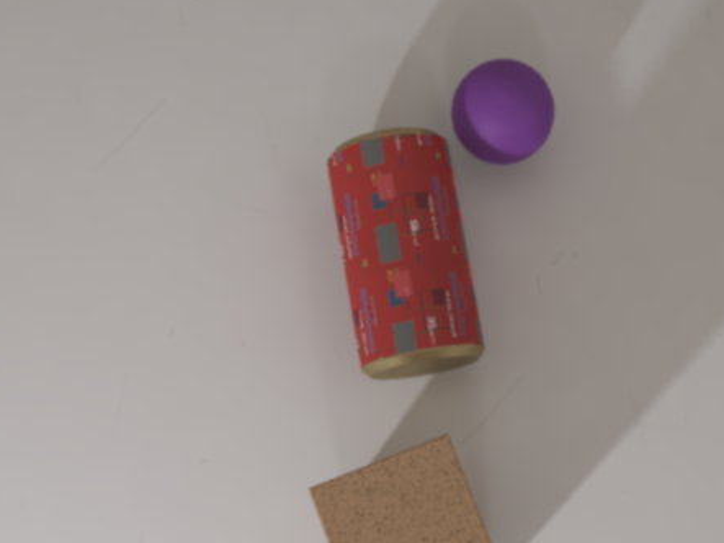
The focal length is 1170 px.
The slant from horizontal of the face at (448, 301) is 33°.
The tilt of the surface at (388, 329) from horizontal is 27°.
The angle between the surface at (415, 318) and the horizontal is 1°.
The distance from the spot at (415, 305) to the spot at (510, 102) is 12.0 cm.
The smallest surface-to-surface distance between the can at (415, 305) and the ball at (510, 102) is 0.8 cm.
